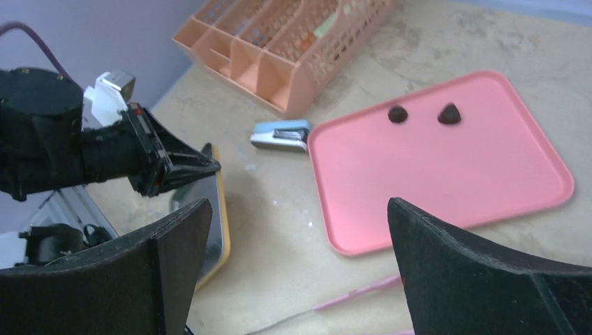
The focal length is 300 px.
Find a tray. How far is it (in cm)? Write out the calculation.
Pixel: (433, 181)
Opposite edges: (317, 187), (543, 132)
Span in the image = sqrt((543 - 317)^2 + (187 - 132)^2) = 233 px
True span: about 31.0 cm
Distance from the camera = focal length * true span / span in the image = 300 * 31.0 / 233 = 39.9 cm
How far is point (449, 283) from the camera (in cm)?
8.7
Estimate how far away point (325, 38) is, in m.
0.489
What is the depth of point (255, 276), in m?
0.446
